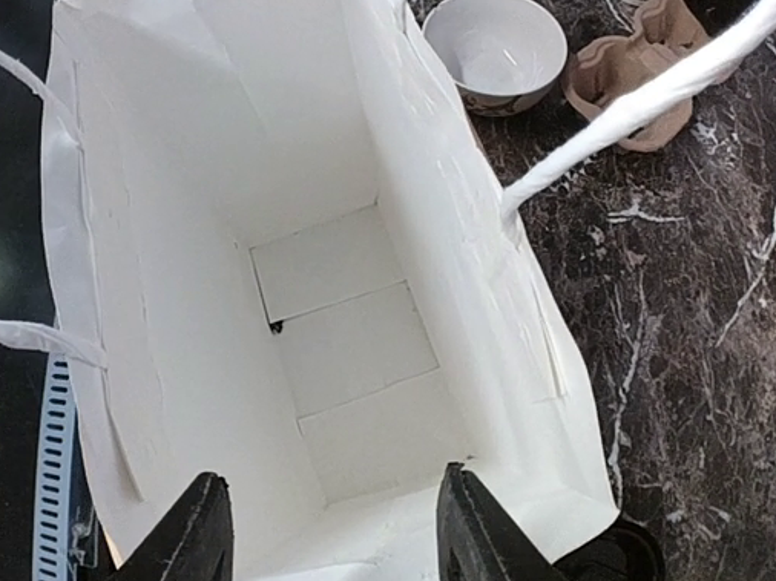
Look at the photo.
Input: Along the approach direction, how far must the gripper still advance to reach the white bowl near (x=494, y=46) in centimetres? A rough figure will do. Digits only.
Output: 39
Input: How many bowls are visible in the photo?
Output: One bowl.
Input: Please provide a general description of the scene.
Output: The camera looks down into an open white paper bag with rope-like handles, with two dark gripper fingers at the lower edge of the view. To the right is a dark, marbled surface, on which a round dish and a brown molded carrier stand near the top. A light blue strip with a row of slots is visible at the lower left.
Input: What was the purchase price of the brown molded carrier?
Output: The purchase price cannot be determined from the photo.
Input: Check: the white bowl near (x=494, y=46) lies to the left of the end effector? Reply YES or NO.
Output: NO
